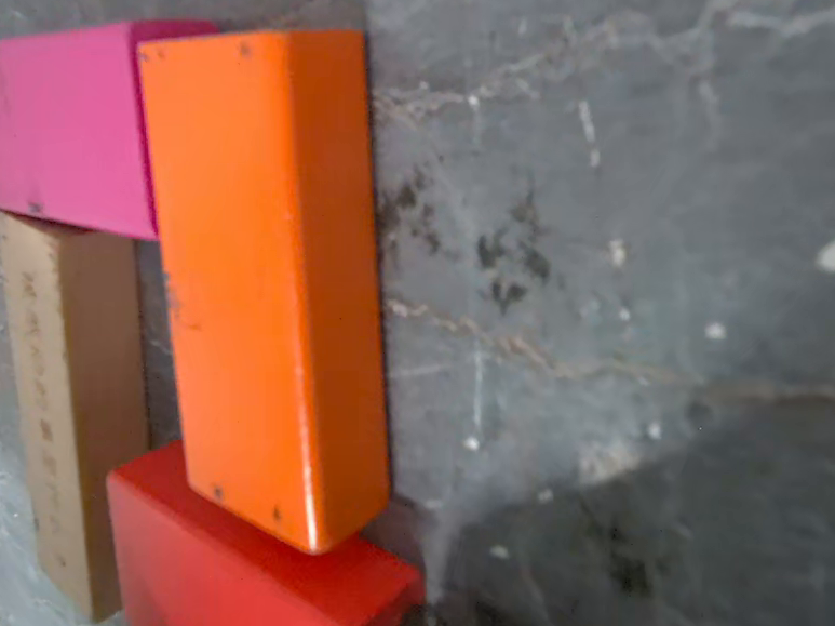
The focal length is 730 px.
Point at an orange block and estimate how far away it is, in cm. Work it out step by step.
Pixel: (255, 104)
Edges: (250, 34), (284, 541)
Size in the image = √((284 - 250)² + (541 - 34)²) = 508 px
True size ≈ 6.1 cm
Depth = focal length × true size / size in the image = 730 × 6.1 / 508 = 8.8 cm
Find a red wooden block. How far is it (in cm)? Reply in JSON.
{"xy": [270, 622], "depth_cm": 10.2}
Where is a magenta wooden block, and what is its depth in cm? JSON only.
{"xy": [54, 100], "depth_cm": 11.4}
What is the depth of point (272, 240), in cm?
8.7
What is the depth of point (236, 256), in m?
0.091
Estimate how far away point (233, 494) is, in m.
0.102
